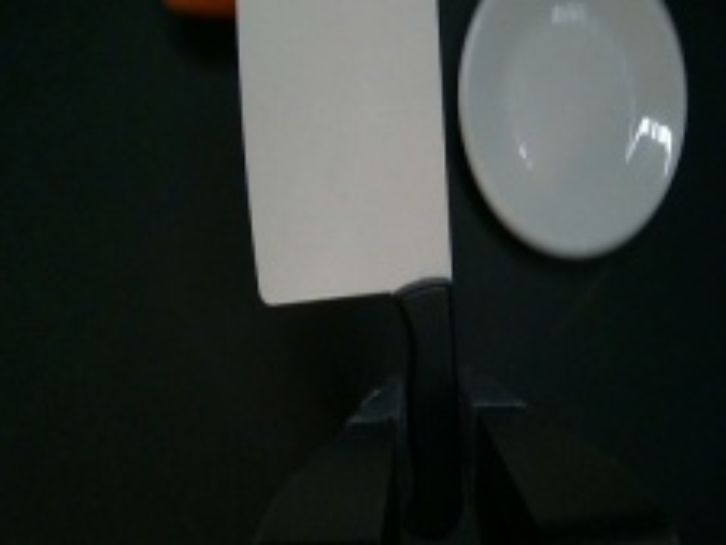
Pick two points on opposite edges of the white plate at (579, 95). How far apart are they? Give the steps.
Actual size ≈ 9.8 cm
Edges: (459, 98), (685, 98)
Size in pixels = 685 - 459 = 226 px
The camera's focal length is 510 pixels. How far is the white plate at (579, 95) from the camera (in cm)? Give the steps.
Distance = focal length * actual size / size in pixels = 510 * 9.8 / 226 = 22.1 cm
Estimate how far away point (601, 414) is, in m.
0.22
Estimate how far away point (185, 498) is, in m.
0.20
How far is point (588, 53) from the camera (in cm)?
21.8
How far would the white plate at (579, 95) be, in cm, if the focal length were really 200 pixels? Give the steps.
Distance = focal length * actual size / size in pixels = 200 * 9.8 / 226 = 8.7 cm
